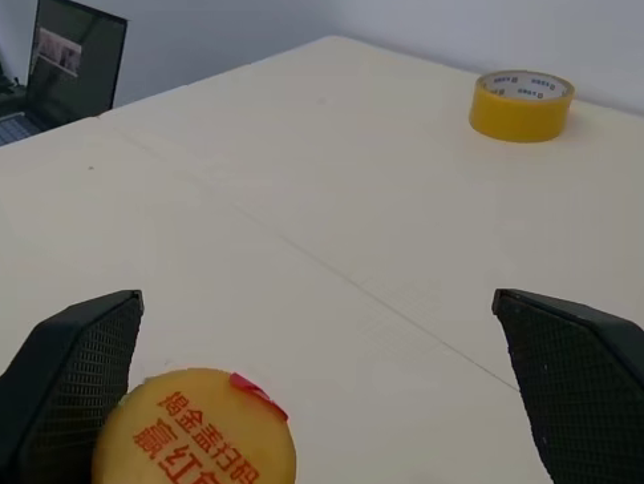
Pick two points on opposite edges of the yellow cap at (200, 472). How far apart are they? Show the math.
True size ≈ 2.8 cm
Edges: (92, 472), (295, 472)
Size in the image = 295 - 92 = 203 px
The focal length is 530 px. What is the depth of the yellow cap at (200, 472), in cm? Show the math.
Distance = focal length × true size / size in the image = 530 × 2.8 / 203 = 7.3 cm
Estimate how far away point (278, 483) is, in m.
0.07
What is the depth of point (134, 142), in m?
0.54
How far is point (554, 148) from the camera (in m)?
0.47
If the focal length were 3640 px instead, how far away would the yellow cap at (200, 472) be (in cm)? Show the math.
Distance = focal length × true size / size in the image = 3640 × 2.8 / 203 = 50.2 cm
